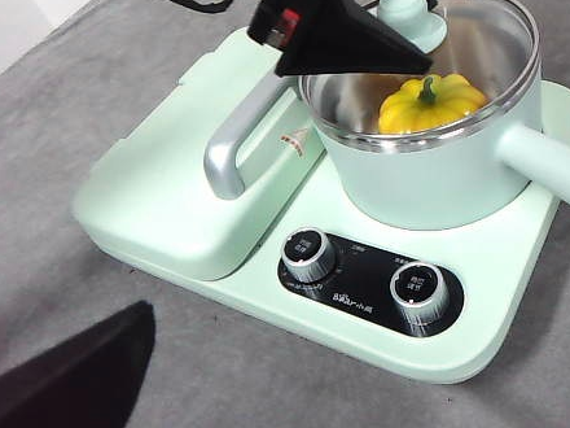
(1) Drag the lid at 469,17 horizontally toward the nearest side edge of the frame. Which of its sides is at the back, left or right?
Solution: left
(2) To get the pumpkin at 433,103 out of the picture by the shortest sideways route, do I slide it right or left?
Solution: right
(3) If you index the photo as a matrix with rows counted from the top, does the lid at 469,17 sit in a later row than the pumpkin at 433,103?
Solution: no
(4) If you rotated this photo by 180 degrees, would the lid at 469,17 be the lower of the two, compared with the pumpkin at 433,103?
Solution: yes
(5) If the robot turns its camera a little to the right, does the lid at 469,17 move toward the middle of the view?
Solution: yes
